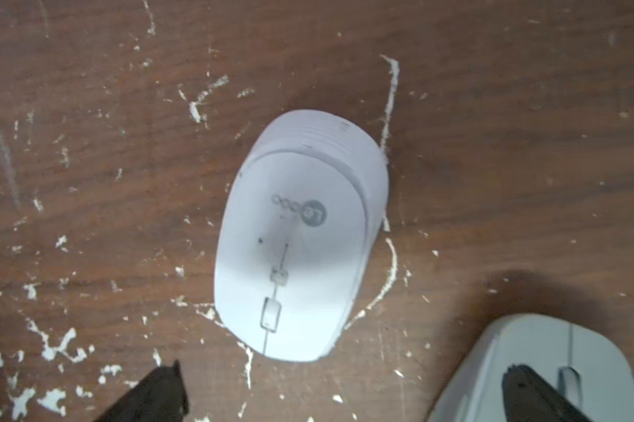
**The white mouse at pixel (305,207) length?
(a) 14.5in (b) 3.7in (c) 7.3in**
(b)

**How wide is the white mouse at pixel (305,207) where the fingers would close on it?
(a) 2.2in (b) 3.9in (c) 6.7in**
(a)

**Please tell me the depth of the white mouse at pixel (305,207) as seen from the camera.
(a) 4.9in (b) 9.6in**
(a)

